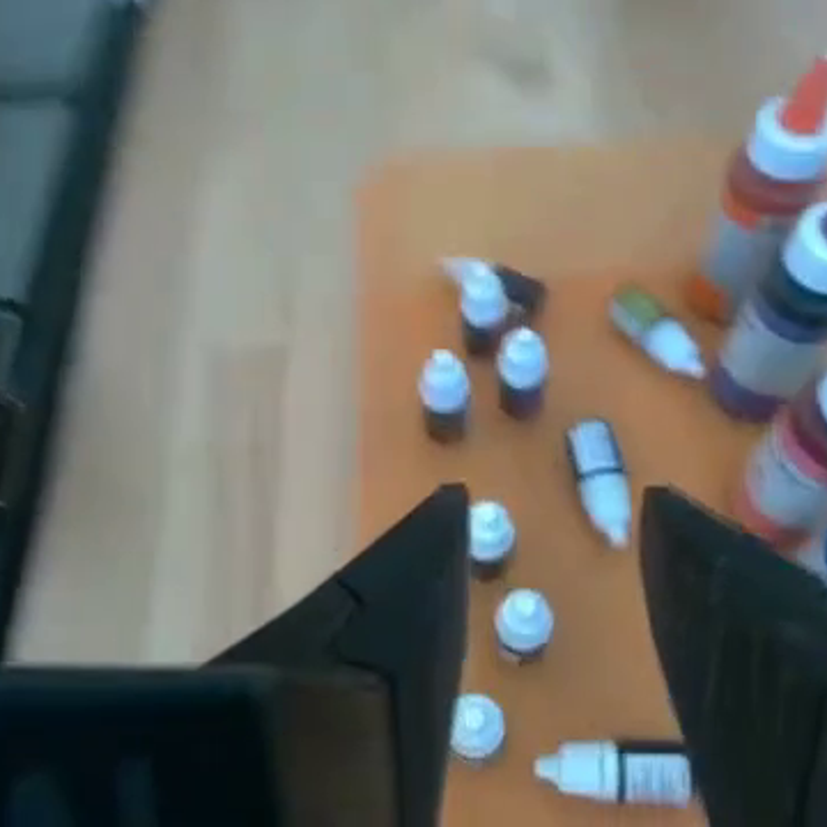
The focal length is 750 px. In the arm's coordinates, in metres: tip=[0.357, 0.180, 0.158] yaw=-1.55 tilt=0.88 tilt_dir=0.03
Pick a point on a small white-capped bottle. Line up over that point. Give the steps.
Small white-capped bottle: pixel (522, 616)
Spot straight below the gripper: (525, 713)
Offset right in the picture ≈ -0.001 m
Offset up in the picture ≈ 0.025 m
Picture right, in the arm's axes = (cos(yaw), sin(yaw)) = (cos(-1.55), sin(-1.55)) = (0.021, -1.000)
Picture up, in the arm's axes = (-sin(yaw), cos(yaw)) = (1.000, 0.021)
Move = offset right × picture right + offset up × picture up = -0.001 × (0.021, -1.000) + 0.025 × (1.000, 0.021) = (0.025, 0.002) m
New position = tip + move = (0.357, 0.180) + (0.025, 0.002) = (0.382, 0.182) m
Distance to move = √(0.025² + 0.002²) = 0.025 m
Lined up already (within 0.02 m)? 0.025 ≥ 0.02, so no
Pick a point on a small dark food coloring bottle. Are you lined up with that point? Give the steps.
Small dark food coloring bottle: pixel (442, 380)
Spot straight below the gripper: (525, 713)
Offset right in the picture ≈ -0.030 m
Offset up in the picture ≈ 0.112 m
Picture right, in the arm's axes = (cos(yaw), sin(yaw)) = (cos(-1.55), sin(-1.55)) = (0.021, -1.000)
Picture up, in the arm's axes = (-sin(yaw), cos(yaw)) = (1.000, 0.021)
Move = offset right × picture right + offset up × picture up = -0.030 × (0.021, -1.000) + 0.112 × (1.000, 0.021) = (0.111, 0.032) m
New position = tip + move = (0.357, 0.180) + (0.111, 0.032) = (0.468, 0.212) m
Distance to move = √(0.111² + 0.032²) = 0.116 m
Lined up (within 0.02 m)? 0.116 ≥ 0.02, so no
